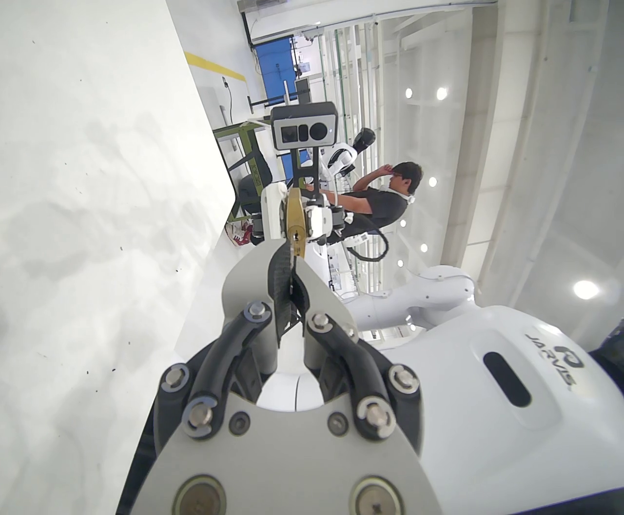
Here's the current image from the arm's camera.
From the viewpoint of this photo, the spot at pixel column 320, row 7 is 402 cm away.
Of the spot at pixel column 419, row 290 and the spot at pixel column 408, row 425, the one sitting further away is the spot at pixel column 419, row 290.
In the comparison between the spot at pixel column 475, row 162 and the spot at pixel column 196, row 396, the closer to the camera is the spot at pixel column 196, row 396.
